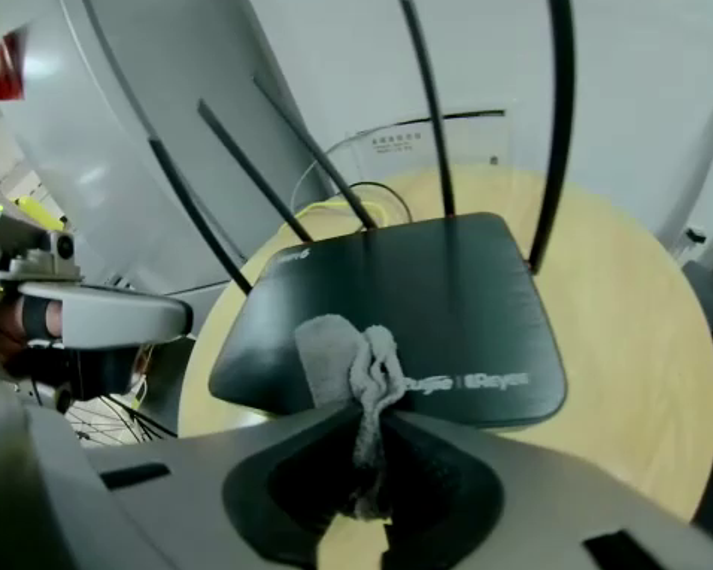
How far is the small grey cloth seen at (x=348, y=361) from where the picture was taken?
4.9 in
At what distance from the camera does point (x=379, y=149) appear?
17.1 in
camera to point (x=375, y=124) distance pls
15.8 in
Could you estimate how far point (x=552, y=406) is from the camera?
3.1 in
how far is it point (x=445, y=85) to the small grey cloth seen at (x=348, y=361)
18.2 in
